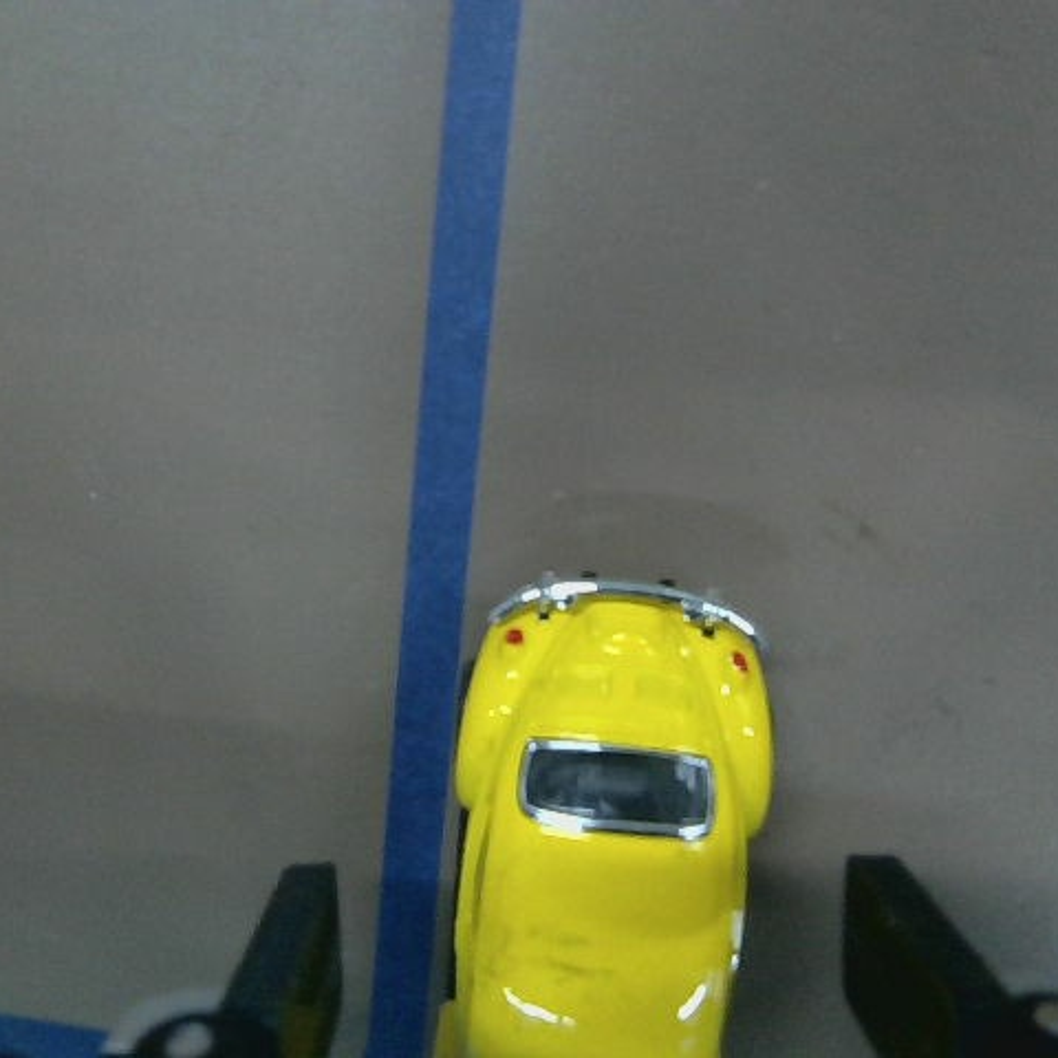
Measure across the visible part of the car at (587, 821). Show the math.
Actual span ≈ 4.2 cm
Edge pixels: (467, 813), (755, 833)
Apparent span = √((755 − 467)² + (833 − 813)²) = 289 px
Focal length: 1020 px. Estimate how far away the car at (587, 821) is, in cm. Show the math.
Distance = focal length × actual span / apparent span = 1020 × 4.2 / 289 = 14.8 cm
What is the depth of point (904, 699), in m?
0.165
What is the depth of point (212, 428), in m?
0.165
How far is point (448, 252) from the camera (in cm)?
15.7
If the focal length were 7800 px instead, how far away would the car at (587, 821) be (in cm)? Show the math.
Distance = focal length × actual span / apparent span = 7800 × 4.2 / 289 = 113.4 cm
